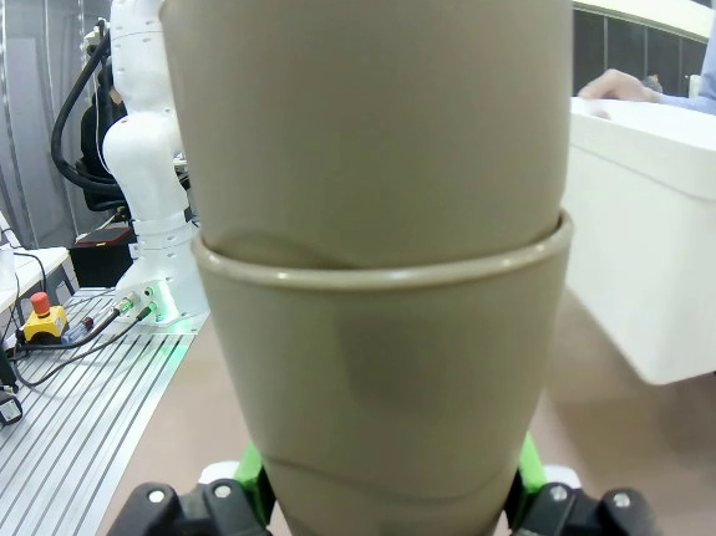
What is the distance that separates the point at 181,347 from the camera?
74.9cm

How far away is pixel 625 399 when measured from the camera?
14.50 inches

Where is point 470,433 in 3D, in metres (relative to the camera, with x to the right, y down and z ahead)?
(0.020, 0.029, 0.073)

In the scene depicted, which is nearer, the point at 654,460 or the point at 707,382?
the point at 654,460

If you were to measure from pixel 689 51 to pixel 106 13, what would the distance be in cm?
661.3

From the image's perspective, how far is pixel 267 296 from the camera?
6.3cm

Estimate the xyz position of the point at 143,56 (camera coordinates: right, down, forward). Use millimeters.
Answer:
(-361, -359, 641)

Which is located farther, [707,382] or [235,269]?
[707,382]

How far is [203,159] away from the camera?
6.3 cm

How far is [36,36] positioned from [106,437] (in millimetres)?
3996

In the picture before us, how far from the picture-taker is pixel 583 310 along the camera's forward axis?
52.6 centimetres

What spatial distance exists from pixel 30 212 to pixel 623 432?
4111mm

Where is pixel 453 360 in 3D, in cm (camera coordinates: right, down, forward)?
(1.4, 1.4, 6.5)

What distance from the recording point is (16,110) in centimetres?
272.5

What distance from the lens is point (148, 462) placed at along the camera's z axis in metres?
0.336

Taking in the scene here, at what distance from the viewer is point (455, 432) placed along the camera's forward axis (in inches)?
2.83

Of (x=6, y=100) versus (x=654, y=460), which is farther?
(x=6, y=100)

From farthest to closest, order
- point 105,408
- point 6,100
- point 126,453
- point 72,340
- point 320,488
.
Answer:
point 6,100 > point 72,340 > point 105,408 > point 126,453 > point 320,488

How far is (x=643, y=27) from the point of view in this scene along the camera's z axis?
12.963 feet

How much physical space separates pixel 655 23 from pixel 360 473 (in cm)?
581.4

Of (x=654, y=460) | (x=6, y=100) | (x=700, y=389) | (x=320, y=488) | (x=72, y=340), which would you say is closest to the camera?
(x=320, y=488)

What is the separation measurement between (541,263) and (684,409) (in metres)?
0.421

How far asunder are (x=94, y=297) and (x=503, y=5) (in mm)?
1096
